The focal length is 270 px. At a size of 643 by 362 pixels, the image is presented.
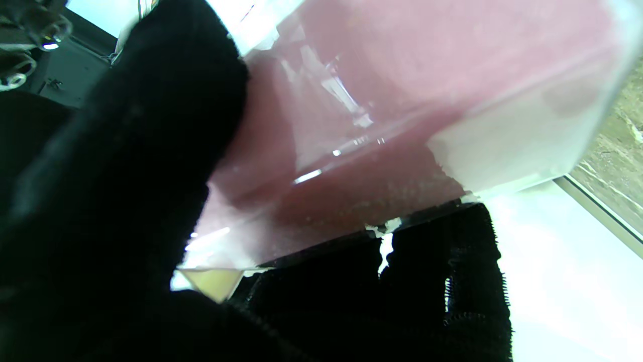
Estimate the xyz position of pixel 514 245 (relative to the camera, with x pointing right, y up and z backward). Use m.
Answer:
(0.341, -0.108, -0.493)

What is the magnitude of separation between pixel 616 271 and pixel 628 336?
0.292 feet

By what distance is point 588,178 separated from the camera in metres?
0.362

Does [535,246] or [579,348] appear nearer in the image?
[579,348]

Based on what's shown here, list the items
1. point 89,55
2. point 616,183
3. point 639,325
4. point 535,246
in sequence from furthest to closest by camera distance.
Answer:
point 89,55 → point 535,246 → point 639,325 → point 616,183

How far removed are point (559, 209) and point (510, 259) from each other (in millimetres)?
119

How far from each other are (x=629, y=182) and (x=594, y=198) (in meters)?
0.178

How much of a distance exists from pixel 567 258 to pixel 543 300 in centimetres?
7.9

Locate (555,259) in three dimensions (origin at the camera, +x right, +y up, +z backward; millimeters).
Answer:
(383, -123, -453)

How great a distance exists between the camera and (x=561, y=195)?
474 millimetres

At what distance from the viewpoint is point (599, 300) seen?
405 millimetres

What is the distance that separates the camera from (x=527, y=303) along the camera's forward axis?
456 mm

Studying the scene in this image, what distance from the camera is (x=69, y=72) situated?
170.5 centimetres

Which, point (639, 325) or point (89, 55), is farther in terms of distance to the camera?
point (89, 55)

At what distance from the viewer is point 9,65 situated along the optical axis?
0.469 feet

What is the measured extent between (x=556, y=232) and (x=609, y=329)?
0.151 m

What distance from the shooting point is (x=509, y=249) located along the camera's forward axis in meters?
0.495

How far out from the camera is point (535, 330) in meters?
0.437

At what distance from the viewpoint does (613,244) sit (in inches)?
16.33

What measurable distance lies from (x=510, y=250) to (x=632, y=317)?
17.0 centimetres

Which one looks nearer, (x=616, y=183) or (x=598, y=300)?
(x=616, y=183)

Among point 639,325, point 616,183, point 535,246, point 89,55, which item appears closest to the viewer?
point 616,183

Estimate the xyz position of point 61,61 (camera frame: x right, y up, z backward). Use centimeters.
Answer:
(-162.5, 76.0, -165.5)
